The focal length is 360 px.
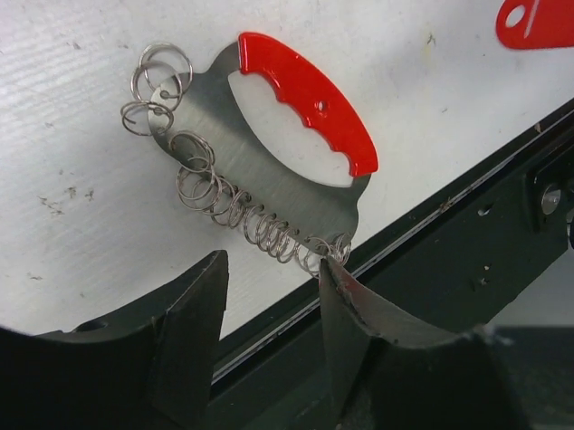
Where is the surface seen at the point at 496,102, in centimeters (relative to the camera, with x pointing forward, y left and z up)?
(28.4, -16.8, 9.0)

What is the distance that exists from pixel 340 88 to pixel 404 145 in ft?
0.218

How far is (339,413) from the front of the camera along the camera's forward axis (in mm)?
86

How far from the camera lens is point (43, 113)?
154 mm

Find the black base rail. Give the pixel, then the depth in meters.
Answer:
(466, 233), 0.307 meters

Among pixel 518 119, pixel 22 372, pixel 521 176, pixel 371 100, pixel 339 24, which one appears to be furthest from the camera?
pixel 521 176

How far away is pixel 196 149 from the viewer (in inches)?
7.37

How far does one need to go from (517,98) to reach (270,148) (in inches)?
8.95

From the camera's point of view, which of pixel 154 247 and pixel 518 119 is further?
pixel 518 119

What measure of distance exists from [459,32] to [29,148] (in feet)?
0.892

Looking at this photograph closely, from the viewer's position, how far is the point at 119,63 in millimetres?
163

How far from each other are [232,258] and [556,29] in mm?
320

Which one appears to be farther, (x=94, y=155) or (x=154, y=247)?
(x=154, y=247)

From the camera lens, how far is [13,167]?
15.4 centimetres

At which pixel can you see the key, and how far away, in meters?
[544, 26], 0.286 meters

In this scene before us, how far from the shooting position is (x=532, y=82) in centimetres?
29.9

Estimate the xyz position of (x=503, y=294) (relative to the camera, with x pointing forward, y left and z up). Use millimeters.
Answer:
(349, -214, -79)

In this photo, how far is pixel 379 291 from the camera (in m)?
0.276

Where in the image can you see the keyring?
(254, 226)

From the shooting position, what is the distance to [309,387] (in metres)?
0.261
